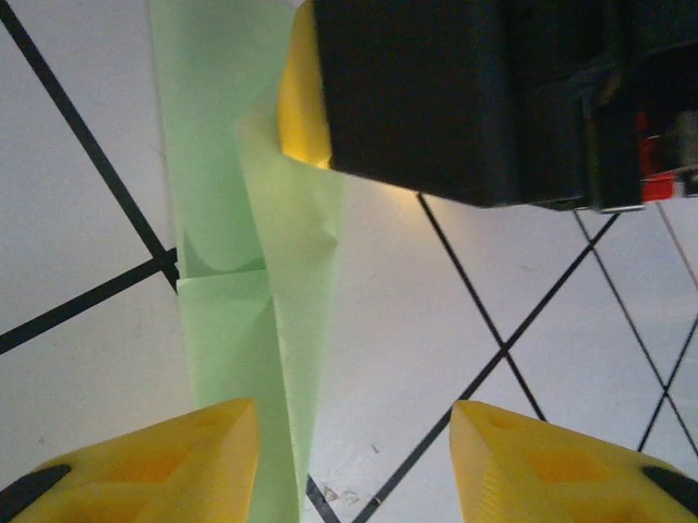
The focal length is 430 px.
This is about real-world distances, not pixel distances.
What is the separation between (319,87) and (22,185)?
79 millimetres

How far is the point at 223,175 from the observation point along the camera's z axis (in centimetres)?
13.5

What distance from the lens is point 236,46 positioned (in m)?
0.15

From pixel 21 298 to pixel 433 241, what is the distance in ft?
0.45

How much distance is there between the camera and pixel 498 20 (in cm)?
6.8

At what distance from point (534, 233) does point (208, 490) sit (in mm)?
196

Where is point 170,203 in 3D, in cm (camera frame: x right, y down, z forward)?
(-5.1, -1.8, 12.5)

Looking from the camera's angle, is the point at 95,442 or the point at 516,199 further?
the point at 95,442

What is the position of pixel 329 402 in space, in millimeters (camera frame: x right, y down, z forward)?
(-5, 45, 139)

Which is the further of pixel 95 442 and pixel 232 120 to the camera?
pixel 232 120

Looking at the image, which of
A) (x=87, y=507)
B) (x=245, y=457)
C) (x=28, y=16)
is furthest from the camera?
(x=28, y=16)

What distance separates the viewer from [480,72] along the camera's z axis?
6.8 centimetres

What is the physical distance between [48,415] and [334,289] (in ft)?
0.28

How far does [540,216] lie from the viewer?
220 mm

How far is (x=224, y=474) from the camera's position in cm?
7.1

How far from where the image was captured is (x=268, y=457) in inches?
4.91

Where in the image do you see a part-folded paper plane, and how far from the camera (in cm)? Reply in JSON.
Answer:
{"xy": [256, 283], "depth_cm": 13.3}

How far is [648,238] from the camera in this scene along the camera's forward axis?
0.921ft
